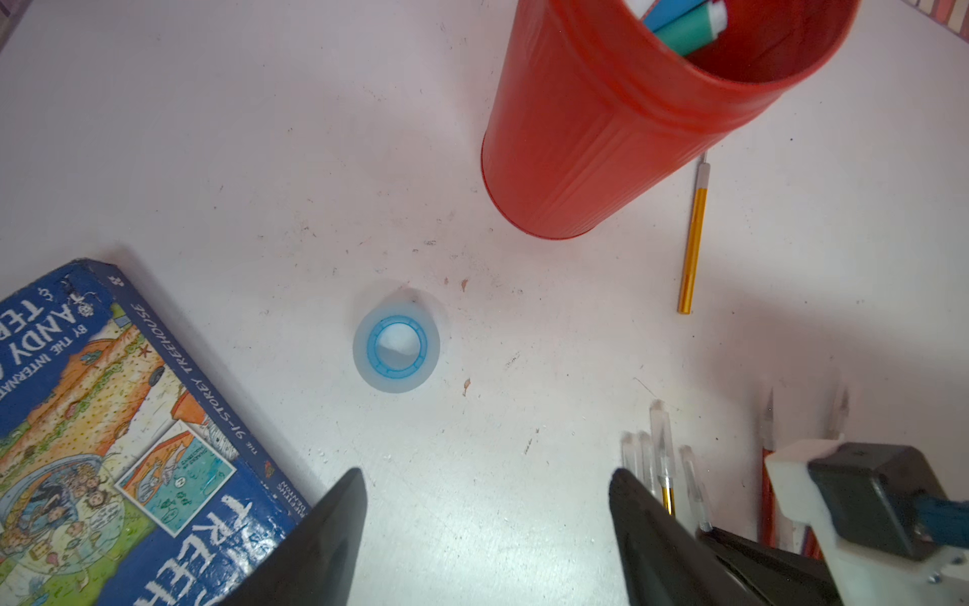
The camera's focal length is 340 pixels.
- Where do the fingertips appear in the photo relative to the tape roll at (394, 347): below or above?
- Below.
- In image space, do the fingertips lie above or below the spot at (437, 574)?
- Above.
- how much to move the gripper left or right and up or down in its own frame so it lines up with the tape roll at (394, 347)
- Left by 2.3 inches; down by 1.4 inches.
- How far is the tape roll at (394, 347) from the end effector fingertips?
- 5.3 inches.
